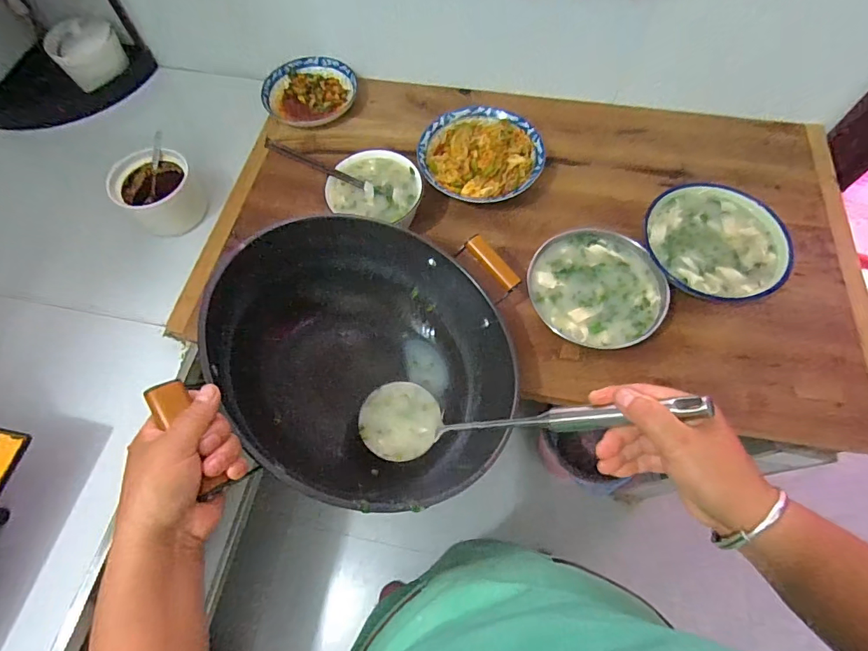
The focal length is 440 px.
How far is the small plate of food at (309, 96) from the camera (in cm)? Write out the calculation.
Endpoints: (260, 92), (357, 92)
Physical size ~ 18.7 cm
Size in pixels = 357 - 260 = 97 px
Depth = focal length * physical size / size in pixels = 440 * 18.7 / 97 = 84.8 cm
